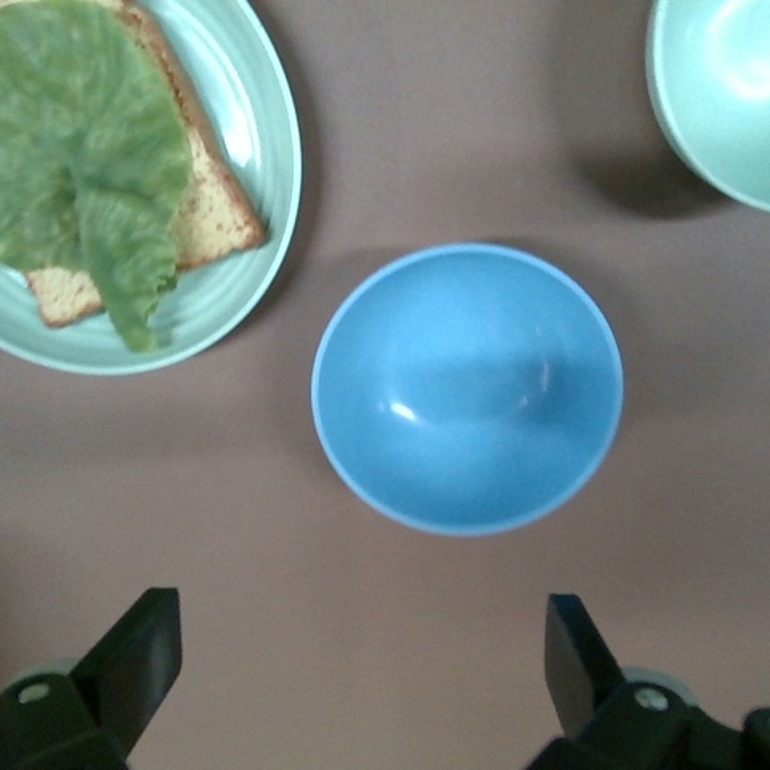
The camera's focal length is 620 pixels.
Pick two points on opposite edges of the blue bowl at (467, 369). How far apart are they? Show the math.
Physical size: about 13.6 cm
Edges: (312, 389), (621, 389)
Size in pixels = 621 - 312 = 309 px
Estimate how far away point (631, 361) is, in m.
0.325
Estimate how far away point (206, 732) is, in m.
0.413
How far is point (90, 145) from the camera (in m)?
0.260
